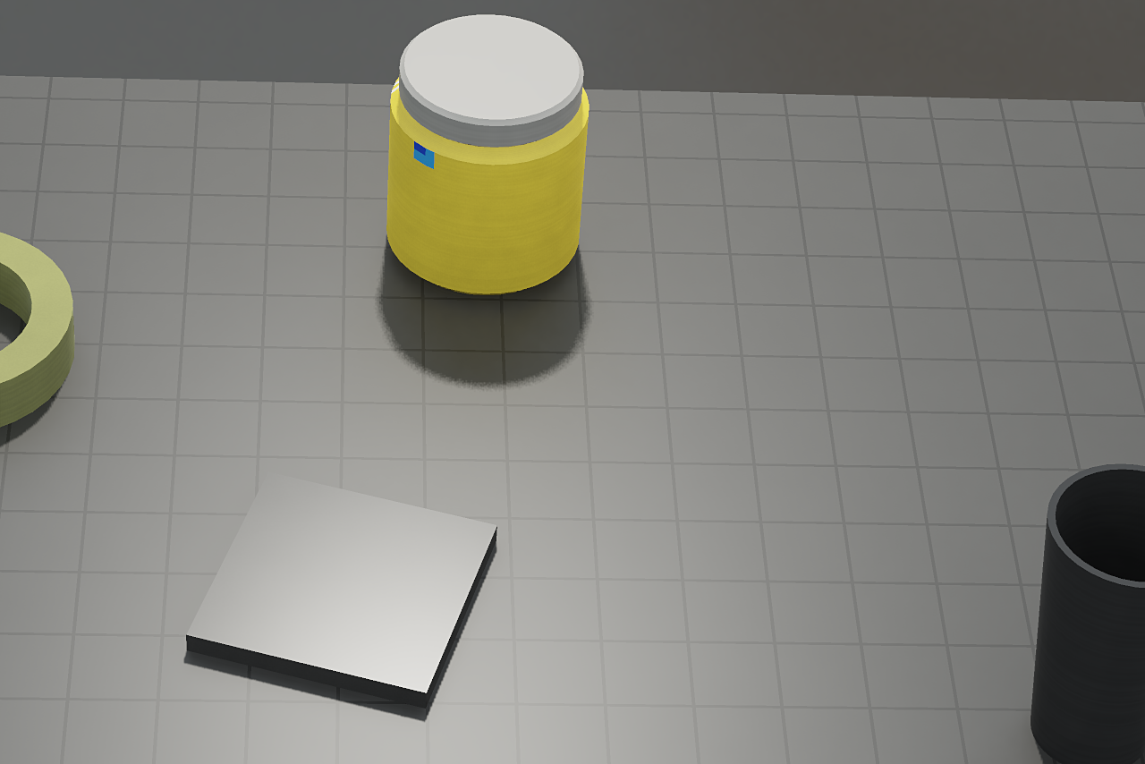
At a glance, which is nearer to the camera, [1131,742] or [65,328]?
[1131,742]

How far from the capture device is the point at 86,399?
4.818 feet

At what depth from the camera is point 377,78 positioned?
3019 millimetres

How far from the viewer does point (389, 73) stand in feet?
9.925

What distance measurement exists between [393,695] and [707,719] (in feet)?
0.401

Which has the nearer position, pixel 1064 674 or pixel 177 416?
pixel 1064 674

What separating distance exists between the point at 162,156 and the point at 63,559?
0.868ft

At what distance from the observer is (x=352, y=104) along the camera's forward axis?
1632 millimetres

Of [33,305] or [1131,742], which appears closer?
[1131,742]

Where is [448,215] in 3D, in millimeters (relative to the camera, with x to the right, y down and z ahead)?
(-53, -72, 1500)

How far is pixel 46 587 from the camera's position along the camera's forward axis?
1385 mm

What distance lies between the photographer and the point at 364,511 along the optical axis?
4.643 ft

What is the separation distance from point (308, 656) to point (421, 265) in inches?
9.37

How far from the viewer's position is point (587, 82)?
303.2 cm

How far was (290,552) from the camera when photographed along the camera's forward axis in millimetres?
1395

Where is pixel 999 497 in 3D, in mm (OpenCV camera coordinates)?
(179, 48, 1456)

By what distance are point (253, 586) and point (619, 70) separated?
1715mm

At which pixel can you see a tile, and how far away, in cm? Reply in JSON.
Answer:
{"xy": [343, 589], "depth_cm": 138.1}
